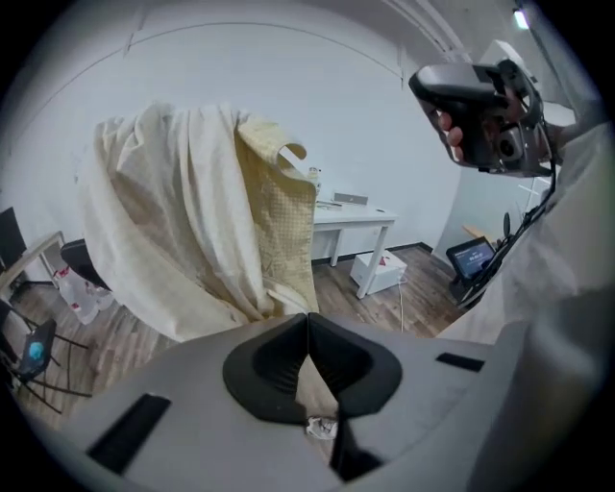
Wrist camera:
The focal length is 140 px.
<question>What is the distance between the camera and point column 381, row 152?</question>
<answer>3.9 ft</answer>
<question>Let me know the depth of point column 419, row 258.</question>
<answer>6.3 ft</answer>
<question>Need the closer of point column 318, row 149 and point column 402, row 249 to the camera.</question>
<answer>point column 318, row 149</answer>
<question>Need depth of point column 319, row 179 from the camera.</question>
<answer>3.8 ft</answer>
